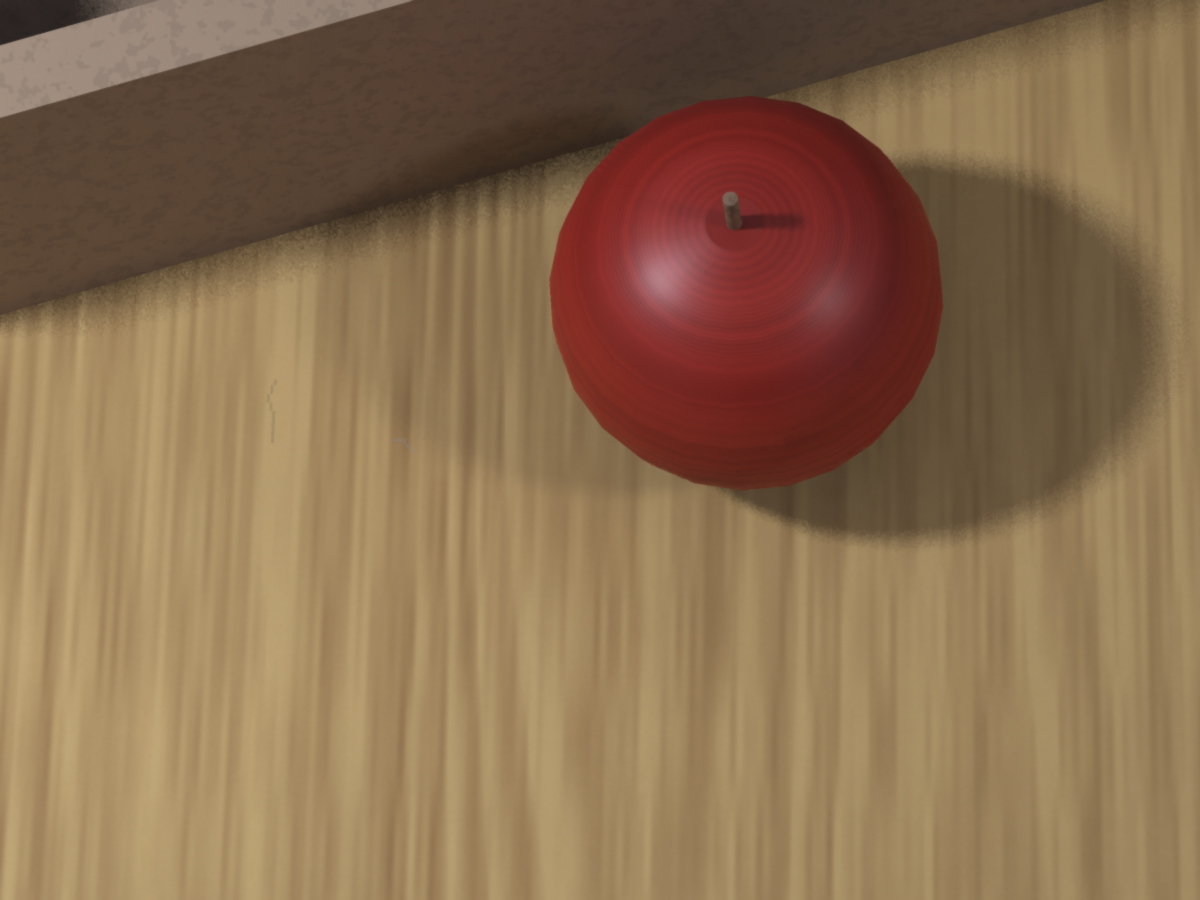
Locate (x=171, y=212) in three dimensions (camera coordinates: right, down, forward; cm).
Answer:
(-7.5, -4.1, 80.6)

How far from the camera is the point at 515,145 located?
2.684 feet

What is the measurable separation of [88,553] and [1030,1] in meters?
0.19

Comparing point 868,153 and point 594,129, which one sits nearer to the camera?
point 868,153

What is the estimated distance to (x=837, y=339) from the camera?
753 millimetres

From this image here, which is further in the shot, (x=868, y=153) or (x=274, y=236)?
(x=274, y=236)

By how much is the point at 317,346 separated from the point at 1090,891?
16.7 centimetres

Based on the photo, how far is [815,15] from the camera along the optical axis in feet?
2.63

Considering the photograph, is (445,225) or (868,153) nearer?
(868,153)

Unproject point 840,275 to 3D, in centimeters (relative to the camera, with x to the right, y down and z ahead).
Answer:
(3.9, -2.8, 75.3)

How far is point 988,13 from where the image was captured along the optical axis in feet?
2.69

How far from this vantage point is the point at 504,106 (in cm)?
80.2

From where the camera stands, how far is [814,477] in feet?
2.63

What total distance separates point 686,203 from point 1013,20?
0.322 feet

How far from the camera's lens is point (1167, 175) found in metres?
0.81

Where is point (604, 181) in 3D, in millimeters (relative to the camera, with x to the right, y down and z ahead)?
(1, -45, 769)

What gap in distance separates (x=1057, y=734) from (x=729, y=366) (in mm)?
89

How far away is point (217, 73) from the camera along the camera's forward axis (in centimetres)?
76.2

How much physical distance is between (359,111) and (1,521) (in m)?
0.10

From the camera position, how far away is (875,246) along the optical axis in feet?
2.48
